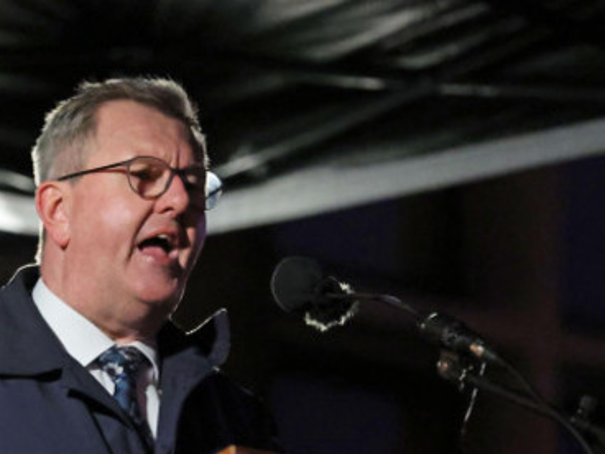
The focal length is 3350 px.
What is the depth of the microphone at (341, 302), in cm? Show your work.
Edge pixels: (272, 271), (502, 365)
Real size parallel to the image plane: about 38.0 cm
Apparent size = sqrt((502 - 272)^2 + (365 - 271)^2) = 248 px
Depth = focal length * real size / apparent size = 3350 * 38.0 / 248 = 513.3 cm
